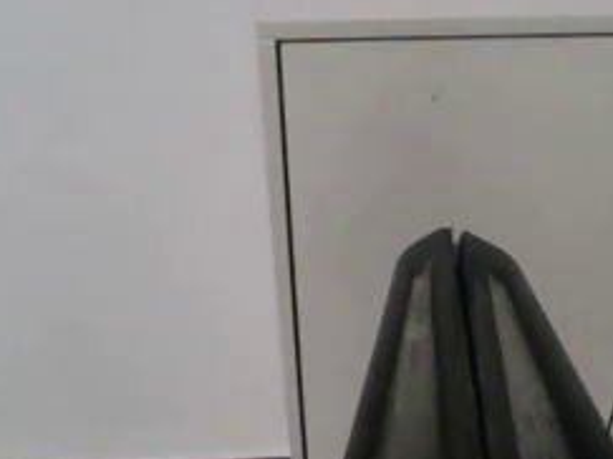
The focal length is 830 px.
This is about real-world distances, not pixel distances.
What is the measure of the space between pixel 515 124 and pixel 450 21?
7.2 cm

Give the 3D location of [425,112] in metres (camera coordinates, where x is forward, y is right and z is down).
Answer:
(0.444, 0.064, -0.062)

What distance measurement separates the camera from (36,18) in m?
0.707

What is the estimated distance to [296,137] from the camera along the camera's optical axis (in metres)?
0.445

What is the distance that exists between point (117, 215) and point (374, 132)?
16.76 inches

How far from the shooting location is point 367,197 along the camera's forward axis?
1.547ft

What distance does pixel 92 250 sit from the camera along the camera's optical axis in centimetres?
83.6

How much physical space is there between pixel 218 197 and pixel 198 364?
225 mm

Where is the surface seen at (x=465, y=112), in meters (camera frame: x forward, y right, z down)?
(0.445, 0.086, -0.063)

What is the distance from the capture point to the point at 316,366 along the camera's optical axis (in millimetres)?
547

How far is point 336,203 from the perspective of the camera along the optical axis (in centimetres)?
47.2

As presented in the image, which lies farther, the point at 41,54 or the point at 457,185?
the point at 41,54

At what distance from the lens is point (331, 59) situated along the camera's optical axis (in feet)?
1.390

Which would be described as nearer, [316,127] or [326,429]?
[316,127]

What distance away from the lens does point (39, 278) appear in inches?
33.72

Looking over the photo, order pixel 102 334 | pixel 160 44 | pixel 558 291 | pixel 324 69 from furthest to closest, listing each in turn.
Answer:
pixel 102 334 → pixel 160 44 → pixel 558 291 → pixel 324 69

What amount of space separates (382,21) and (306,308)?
0.187 meters

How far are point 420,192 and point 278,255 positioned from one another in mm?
89

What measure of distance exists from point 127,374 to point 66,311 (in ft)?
0.350

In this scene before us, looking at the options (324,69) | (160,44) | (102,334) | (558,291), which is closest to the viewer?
(324,69)

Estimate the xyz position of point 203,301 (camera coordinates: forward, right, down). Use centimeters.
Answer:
(88.0, -10.7, 7.7)

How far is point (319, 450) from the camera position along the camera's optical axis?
601mm

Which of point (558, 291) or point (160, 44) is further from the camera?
point (160, 44)
